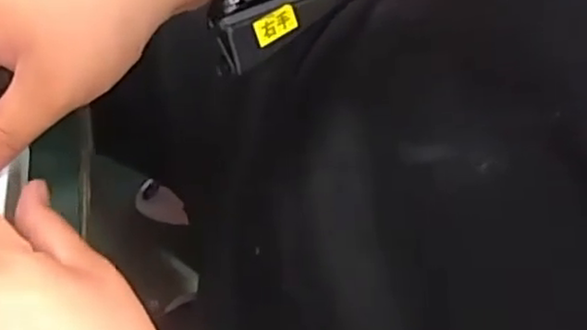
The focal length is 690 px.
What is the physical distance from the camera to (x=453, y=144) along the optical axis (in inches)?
12.10

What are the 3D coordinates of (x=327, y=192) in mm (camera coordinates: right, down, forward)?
(16, 15, 370)

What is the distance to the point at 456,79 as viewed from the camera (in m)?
0.305

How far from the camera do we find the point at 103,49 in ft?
0.967

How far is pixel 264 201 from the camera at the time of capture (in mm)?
437

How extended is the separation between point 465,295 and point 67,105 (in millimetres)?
181

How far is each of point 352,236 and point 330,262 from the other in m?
0.022

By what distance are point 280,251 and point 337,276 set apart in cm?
6.0

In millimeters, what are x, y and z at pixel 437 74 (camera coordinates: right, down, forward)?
(58, -38, 314)

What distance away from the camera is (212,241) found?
58.0cm

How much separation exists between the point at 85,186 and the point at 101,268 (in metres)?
0.093

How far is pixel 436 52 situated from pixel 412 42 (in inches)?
0.59

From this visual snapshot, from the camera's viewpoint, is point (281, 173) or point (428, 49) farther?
point (281, 173)

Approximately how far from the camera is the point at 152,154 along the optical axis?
1.953 feet

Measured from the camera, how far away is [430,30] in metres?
0.314

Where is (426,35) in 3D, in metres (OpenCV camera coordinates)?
(0.054, -0.055, 0.317)

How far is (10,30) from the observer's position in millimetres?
282

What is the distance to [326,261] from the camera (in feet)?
1.194

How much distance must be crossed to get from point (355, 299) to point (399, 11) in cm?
13.4
